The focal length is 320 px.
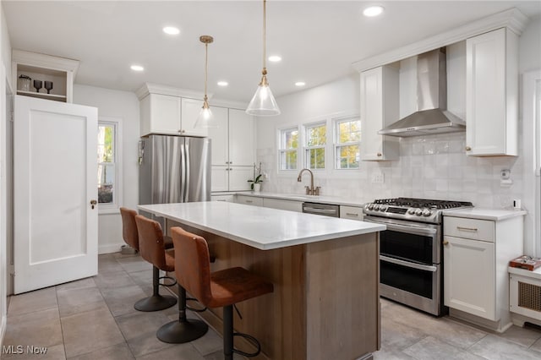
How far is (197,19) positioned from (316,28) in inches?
42.2

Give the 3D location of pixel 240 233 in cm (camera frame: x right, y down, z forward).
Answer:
(-16, 29, 171)

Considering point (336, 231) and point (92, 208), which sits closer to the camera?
point (336, 231)

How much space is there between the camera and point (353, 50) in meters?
3.45

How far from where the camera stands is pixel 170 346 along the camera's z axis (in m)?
2.28

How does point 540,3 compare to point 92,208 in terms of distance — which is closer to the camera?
point 540,3

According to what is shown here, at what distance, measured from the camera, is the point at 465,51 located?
3.15 meters

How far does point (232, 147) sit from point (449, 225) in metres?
4.02

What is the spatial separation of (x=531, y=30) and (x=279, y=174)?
3.73 m

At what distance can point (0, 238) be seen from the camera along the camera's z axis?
2.29 m

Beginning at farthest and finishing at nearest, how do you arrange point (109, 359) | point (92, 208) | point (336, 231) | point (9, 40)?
point (92, 208)
point (9, 40)
point (109, 359)
point (336, 231)

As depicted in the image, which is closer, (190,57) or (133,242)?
(133,242)

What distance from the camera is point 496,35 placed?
2.72m

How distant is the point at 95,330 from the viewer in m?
2.51

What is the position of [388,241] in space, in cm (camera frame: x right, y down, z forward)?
(113, 59, 308)

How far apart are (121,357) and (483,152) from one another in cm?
326

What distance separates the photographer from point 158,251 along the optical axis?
7.57ft

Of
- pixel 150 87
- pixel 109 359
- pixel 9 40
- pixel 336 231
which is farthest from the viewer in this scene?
pixel 150 87

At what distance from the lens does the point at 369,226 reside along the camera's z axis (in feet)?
6.51

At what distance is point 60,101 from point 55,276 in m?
2.08

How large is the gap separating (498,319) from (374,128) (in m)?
2.13

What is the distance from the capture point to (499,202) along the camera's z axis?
293 centimetres

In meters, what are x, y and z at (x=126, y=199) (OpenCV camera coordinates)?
(-2.27, 0.31, 5.04)
